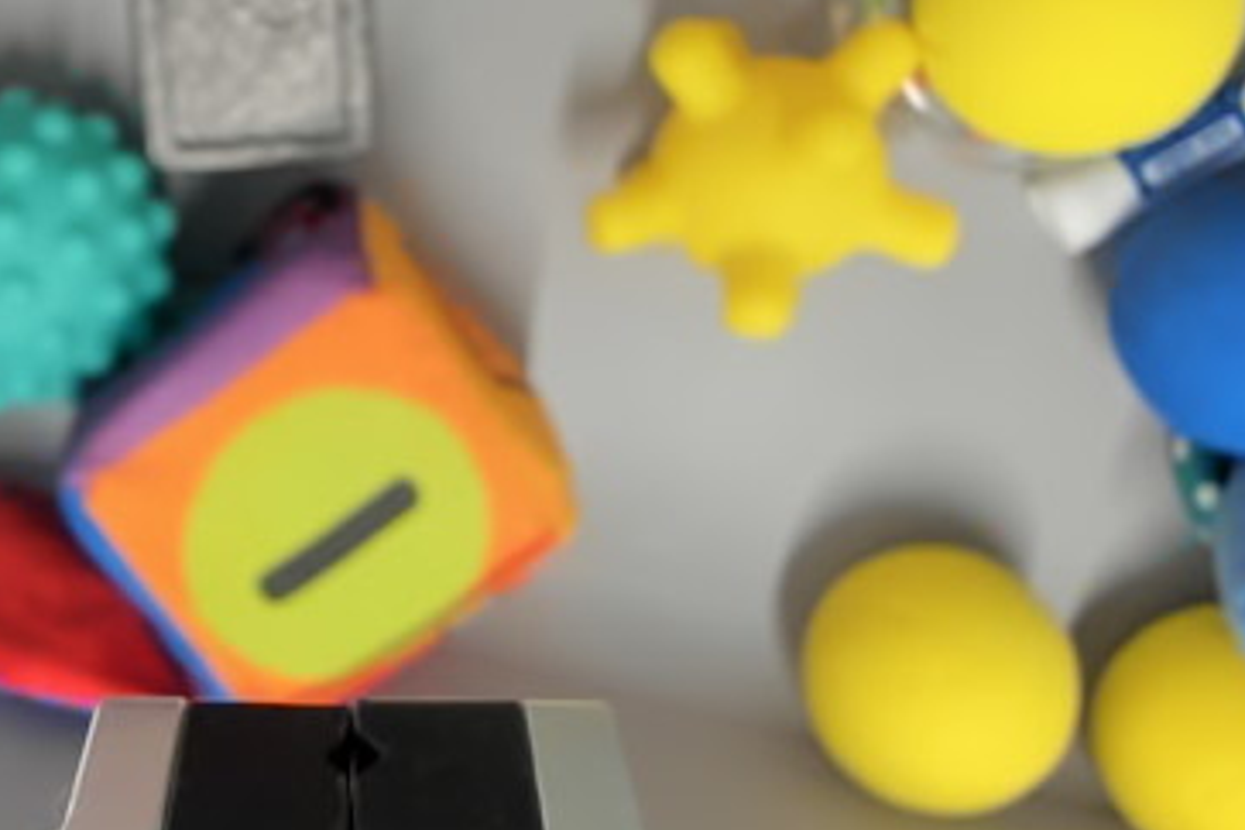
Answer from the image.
Would the yellow ball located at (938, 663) be on the left or right hand side of a person facing the camera head-on? left
Is the pixel column number of the yellow ball higher than that of the image's centre column? yes
